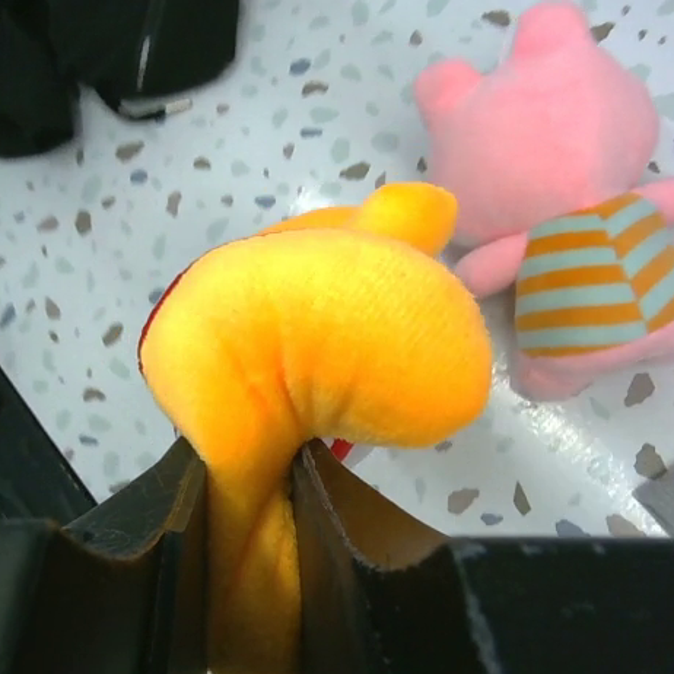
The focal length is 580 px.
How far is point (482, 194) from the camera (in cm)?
29.7
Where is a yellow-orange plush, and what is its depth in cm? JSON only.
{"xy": [315, 327], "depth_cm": 10.4}
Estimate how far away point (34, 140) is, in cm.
46.0
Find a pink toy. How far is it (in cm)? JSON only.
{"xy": [543, 142], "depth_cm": 27.3}
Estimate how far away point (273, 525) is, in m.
0.114
